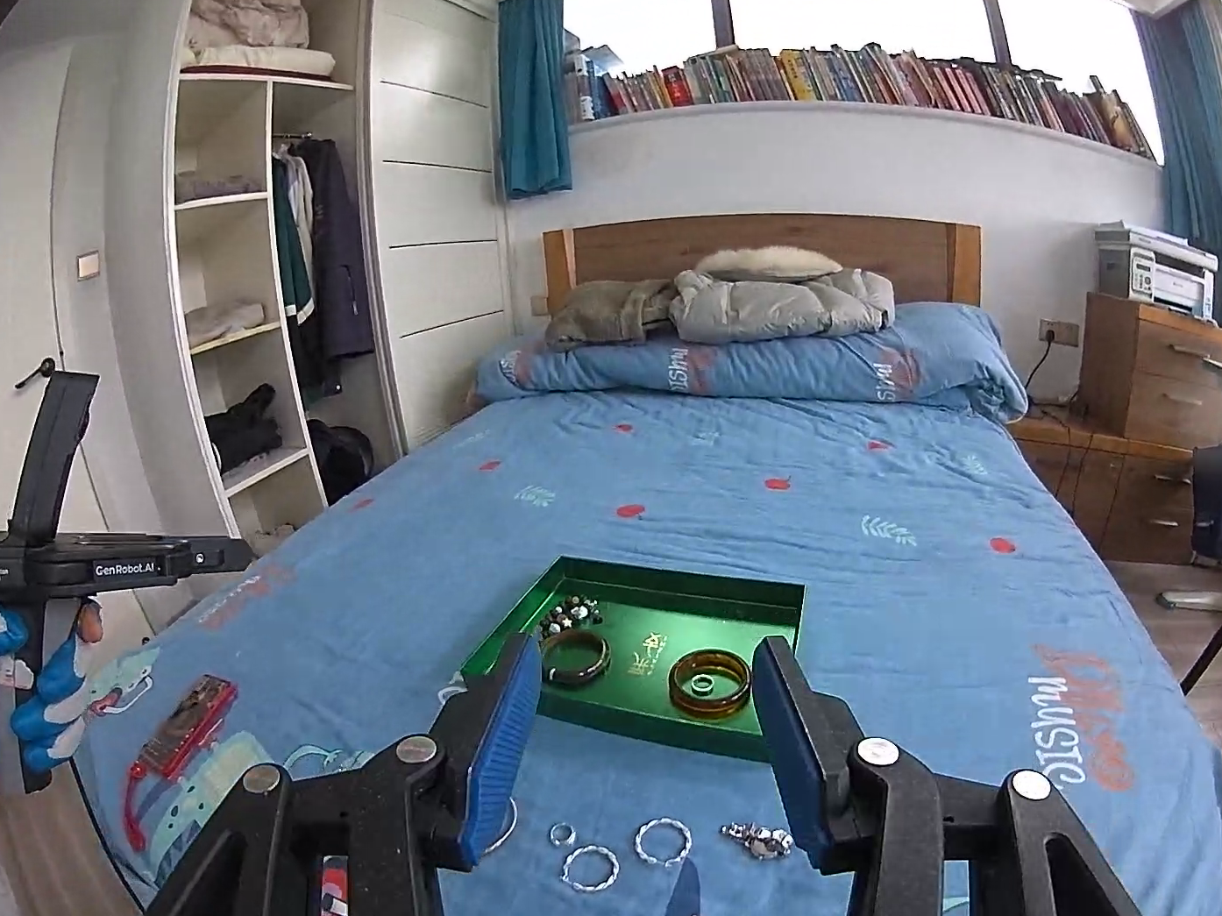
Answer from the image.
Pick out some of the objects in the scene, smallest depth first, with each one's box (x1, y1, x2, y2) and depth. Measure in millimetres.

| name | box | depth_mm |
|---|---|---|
| brown bangle | [540, 628, 610, 688] | 494 |
| brown bangle | [668, 649, 750, 719] | 496 |
| green tray | [462, 557, 805, 761] | 584 |
| gray jacket | [669, 269, 894, 344] | 1347 |
| book | [778, 49, 815, 101] | 1389 |
| book | [662, 67, 693, 106] | 1542 |

